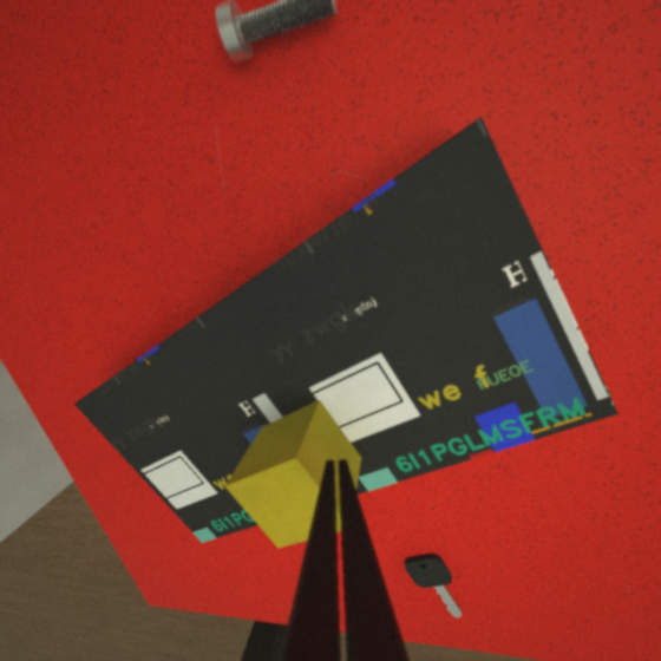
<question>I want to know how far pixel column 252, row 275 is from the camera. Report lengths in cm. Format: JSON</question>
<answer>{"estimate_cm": 14.8}</answer>
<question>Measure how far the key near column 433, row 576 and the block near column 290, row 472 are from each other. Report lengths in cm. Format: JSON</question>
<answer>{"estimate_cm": 16.0}</answer>
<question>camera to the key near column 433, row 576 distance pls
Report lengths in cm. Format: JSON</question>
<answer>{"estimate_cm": 19.3}</answer>
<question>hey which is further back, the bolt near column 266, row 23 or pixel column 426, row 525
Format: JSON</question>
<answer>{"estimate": "pixel column 426, row 525"}</answer>
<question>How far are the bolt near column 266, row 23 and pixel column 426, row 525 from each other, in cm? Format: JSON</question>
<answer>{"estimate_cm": 24.6}</answer>
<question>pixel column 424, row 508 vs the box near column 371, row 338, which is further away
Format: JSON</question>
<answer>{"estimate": "pixel column 424, row 508"}</answer>
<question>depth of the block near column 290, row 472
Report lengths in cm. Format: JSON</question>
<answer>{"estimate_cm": 10.2}</answer>
